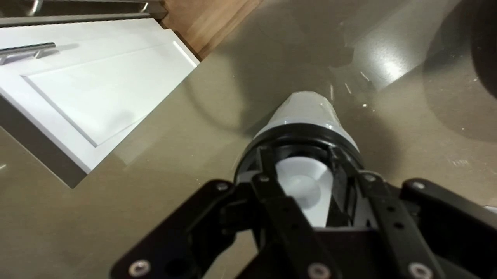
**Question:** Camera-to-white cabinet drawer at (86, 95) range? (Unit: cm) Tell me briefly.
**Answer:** Roughly 51.7 centimetres from the viewpoint.

